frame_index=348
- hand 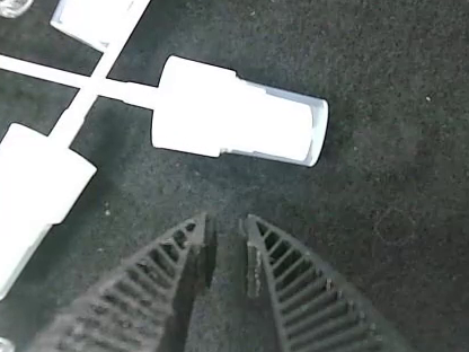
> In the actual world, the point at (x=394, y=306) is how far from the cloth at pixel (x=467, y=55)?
The straight-line distance between the point at (x=394, y=306) and the cloth at pixel (x=467, y=55) is 0.070 m.
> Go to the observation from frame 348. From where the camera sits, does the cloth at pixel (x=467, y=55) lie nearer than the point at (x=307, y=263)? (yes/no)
No.
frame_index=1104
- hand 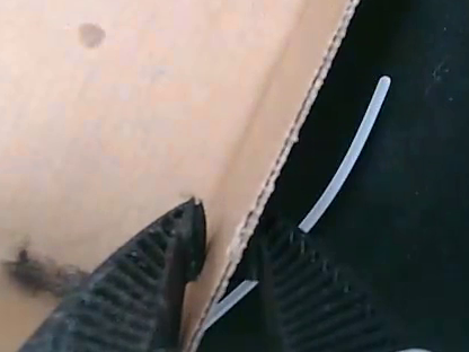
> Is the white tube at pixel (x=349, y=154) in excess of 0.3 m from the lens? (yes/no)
No.
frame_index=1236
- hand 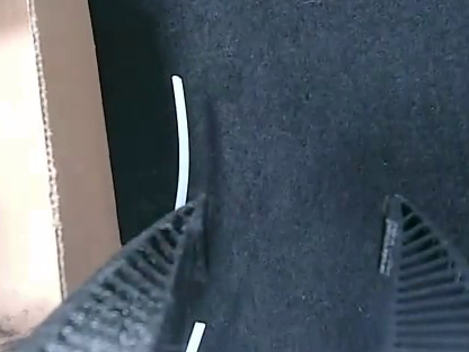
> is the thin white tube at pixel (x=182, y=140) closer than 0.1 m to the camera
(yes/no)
No.
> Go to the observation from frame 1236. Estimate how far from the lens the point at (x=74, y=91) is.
In camera coordinates, the point at (x=74, y=91) has a depth of 0.161 m.
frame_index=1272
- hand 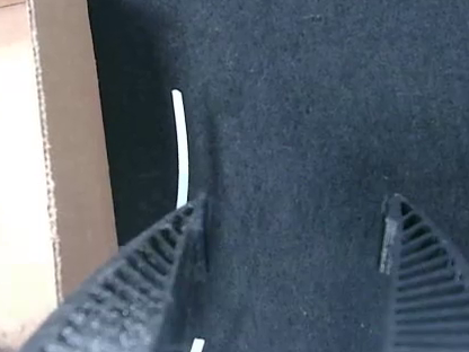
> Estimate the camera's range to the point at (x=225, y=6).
In camera coordinates, the point at (x=225, y=6) has a depth of 0.191 m.
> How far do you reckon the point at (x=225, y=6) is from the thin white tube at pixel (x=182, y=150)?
A string stretched from the point at (x=225, y=6) to the thin white tube at pixel (x=182, y=150) would measure 0.057 m.
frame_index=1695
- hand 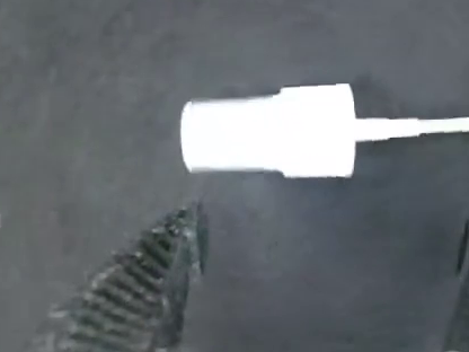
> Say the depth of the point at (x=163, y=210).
In this image, the depth of the point at (x=163, y=210) is roughly 0.155 m.
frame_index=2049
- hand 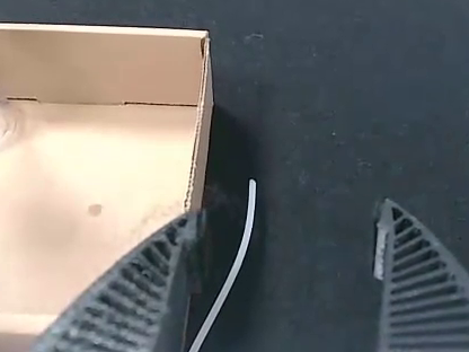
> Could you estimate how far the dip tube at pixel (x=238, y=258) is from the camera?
The dip tube at pixel (x=238, y=258) has a depth from the camera of 0.285 m.
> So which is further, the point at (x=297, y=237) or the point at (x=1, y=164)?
Seen from the camera, of the point at (x=297, y=237) and the point at (x=1, y=164) the further one is the point at (x=1, y=164).
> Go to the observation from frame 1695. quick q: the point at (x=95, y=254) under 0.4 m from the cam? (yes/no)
Yes.
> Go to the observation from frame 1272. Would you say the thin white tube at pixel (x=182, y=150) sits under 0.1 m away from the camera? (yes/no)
No.
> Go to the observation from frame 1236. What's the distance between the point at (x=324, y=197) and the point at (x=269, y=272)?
The direct distance between the point at (x=324, y=197) and the point at (x=269, y=272) works out to 0.031 m.
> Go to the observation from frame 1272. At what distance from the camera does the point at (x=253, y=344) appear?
Relative to the camera, the point at (x=253, y=344) sits at a depth of 0.173 m.
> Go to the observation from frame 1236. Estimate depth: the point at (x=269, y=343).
Measured from the camera, the point at (x=269, y=343) is 0.173 m away.
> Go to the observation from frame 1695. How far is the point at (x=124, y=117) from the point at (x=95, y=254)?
Straight-line distance, the point at (x=124, y=117) to the point at (x=95, y=254): 0.047 m.
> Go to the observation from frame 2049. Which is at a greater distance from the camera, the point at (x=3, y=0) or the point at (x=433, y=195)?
Looking at the point at (x=3, y=0) and the point at (x=433, y=195), the one further back is the point at (x=3, y=0).
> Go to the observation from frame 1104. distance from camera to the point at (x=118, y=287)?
The photo places the point at (x=118, y=287) at a depth of 0.103 m.
